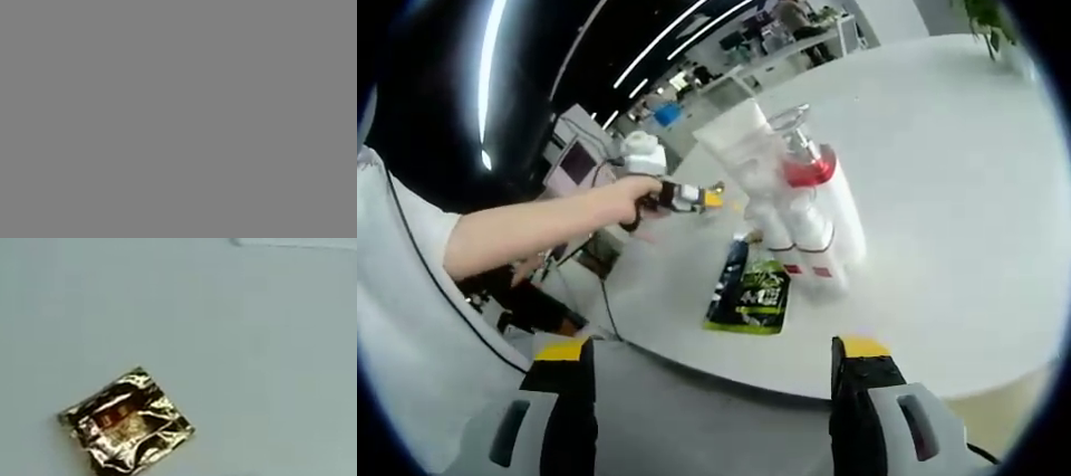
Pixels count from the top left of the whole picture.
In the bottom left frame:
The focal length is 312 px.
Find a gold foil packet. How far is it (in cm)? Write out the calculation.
Position in the image: (127, 428)
Opposite edges: (86, 453), (167, 398)
Size in pixels = √((167 - 86)² + (453 - 398)²) = 98 px
True size ≈ 5.9 cm
Distance from the camera = focal length × true size / size in pixels = 312 × 5.9 / 98 = 18.8 cm
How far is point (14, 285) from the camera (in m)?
0.279
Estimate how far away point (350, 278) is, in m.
0.269
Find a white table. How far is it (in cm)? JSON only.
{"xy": [316, 344], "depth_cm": 21.7}
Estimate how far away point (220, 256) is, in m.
0.287
